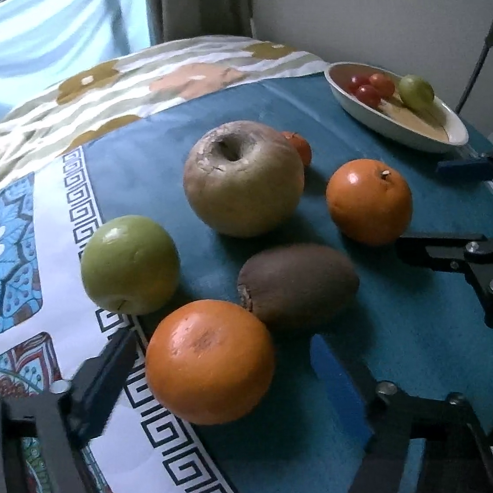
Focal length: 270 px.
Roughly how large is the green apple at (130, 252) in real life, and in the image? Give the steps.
Physical size ≈ 5.2 cm
Edges: (130, 215), (130, 315)
Apparent size = 315 - 215 = 100 px
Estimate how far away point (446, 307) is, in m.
0.143
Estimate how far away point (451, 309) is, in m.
0.141
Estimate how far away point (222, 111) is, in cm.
26.1
